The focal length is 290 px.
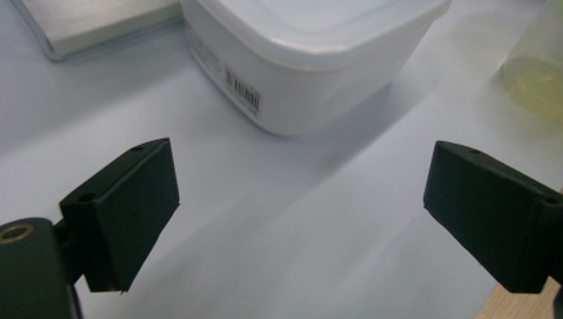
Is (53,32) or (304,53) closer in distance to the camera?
(304,53)

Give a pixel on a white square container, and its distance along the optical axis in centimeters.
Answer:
(312,53), 10.6 centimeters

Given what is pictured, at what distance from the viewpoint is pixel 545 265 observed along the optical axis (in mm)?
65

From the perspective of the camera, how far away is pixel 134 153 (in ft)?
0.275

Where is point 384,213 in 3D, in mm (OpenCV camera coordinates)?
(52, 27, 146)

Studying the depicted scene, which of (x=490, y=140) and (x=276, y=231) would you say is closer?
(x=276, y=231)

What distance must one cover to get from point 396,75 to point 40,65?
215 mm

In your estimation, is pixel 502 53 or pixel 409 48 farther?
pixel 502 53

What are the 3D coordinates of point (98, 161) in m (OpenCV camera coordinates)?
(-0.089, 0.001, 0.140)

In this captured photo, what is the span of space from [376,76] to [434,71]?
2.99 inches

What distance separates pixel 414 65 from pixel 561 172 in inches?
4.38

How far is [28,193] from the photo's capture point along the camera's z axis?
128mm

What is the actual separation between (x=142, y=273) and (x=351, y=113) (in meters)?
0.138

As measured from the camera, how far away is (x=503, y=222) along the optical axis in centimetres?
7.0

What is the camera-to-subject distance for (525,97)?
0.207 m

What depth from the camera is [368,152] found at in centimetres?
16.4

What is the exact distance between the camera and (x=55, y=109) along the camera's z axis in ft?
0.498

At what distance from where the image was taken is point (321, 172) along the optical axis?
0.153 m
